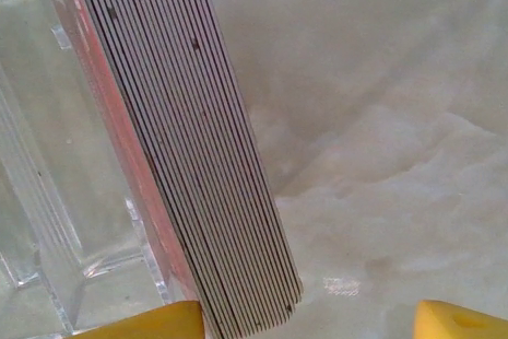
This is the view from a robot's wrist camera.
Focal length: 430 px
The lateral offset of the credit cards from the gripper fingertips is 1.0 in left.
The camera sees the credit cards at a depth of 3.2 in.
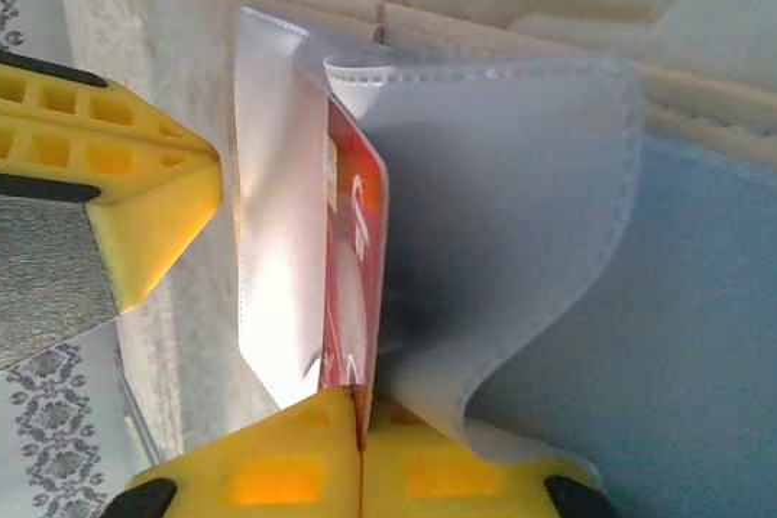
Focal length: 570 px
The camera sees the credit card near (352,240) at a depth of 3.2 in.
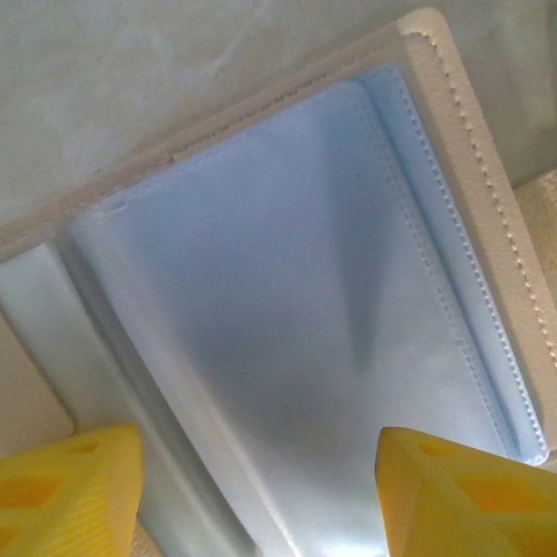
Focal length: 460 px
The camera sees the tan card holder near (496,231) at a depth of 4.0 in.
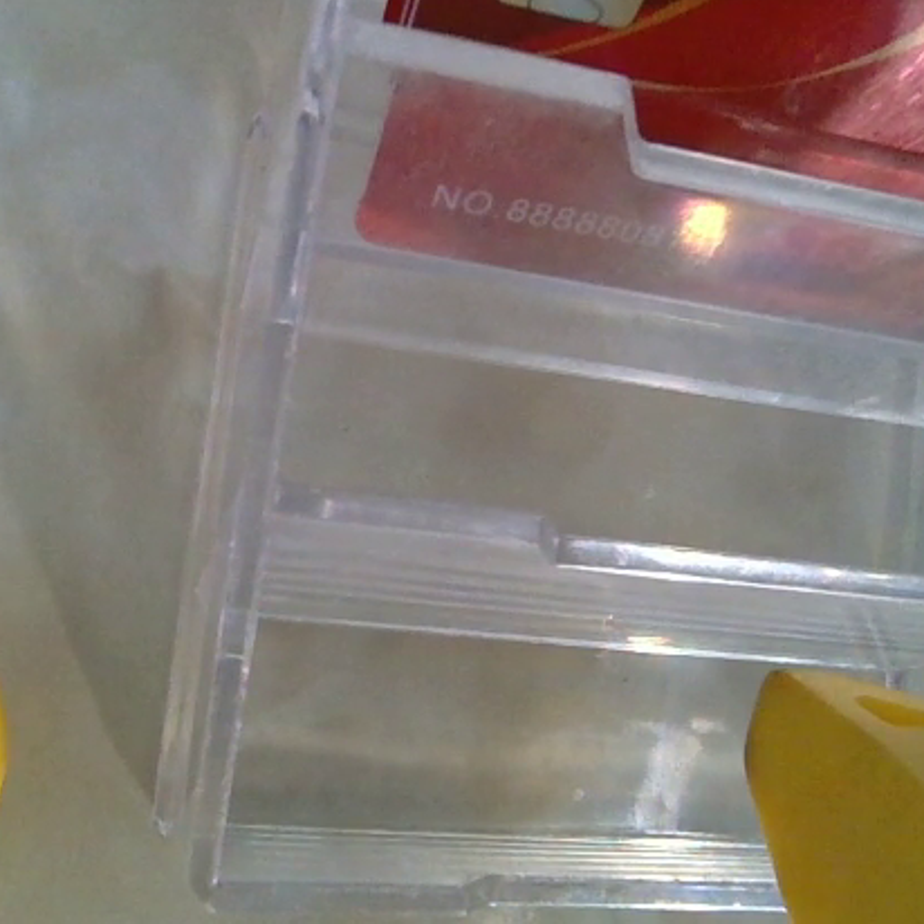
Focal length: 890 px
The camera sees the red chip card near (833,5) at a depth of 2.6 in.
